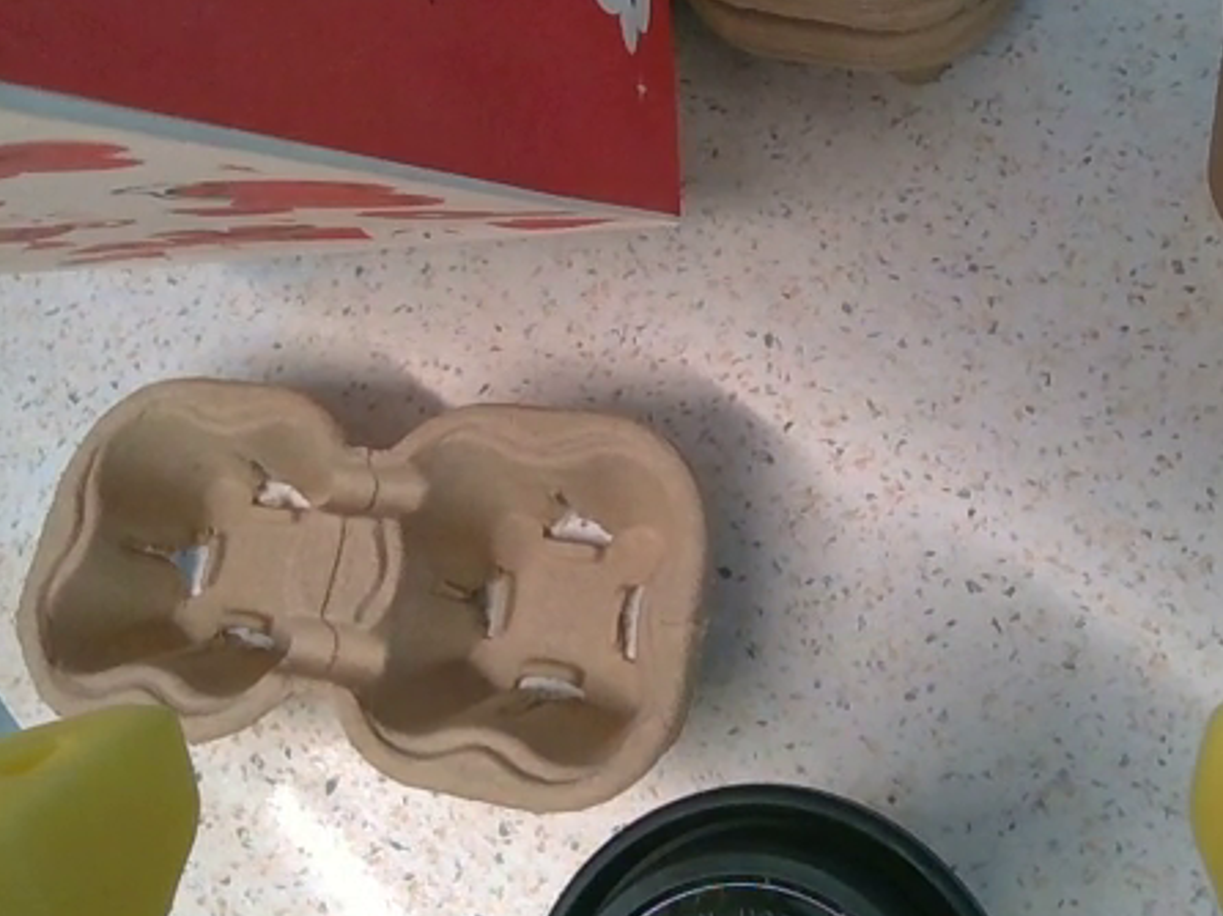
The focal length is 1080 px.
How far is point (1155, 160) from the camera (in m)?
0.331
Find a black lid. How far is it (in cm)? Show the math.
Location: (744, 895)
Edge pixels: (563, 896), (972, 896)
Span in pixels = 972 - 563 = 409 px
Physical span ≈ 7.1 cm
Depth = focal length × physical span / span in pixels = 1080 × 7.1 / 409 = 18.7 cm
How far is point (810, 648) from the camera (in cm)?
30.5
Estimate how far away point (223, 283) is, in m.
0.406
